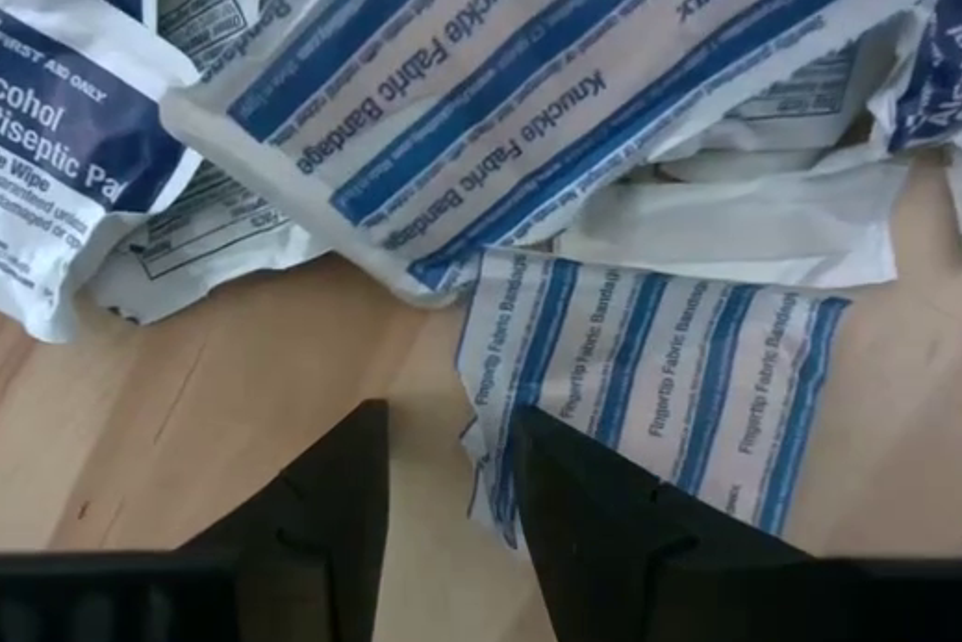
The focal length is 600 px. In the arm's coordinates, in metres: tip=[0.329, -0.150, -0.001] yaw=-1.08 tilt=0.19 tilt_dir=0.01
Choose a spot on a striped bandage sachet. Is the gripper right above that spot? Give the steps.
Striped bandage sachet: pixel (670, 386)
Spot straight below the gripper: (448, 421)
Gap right in the image ≈ 0.041 m
Gap up in the image ≈ 0.007 m
Image right, in the arm's axes = (cos(yaw), sin(yaw)) = (cos(-1.08), sin(-1.08)) = (0.471, -0.882)
Image up, in the arm's axes = (-sin(yaw), cos(yaw)) = (0.882, 0.471)
Move = gap right × image right + gap up × image up = 0.041 × (0.471, -0.882) + 0.007 × (0.882, 0.471) = (0.025, -0.033) m
New position = tip + move = (0.329, -0.150) + (0.025, -0.033) = (0.354, -0.183) m
Distance to move = √(0.025² + (-0.033)²) = 0.041 m
Lined up (within 0.02 m)? 0.041 ≥ 0.02, so no
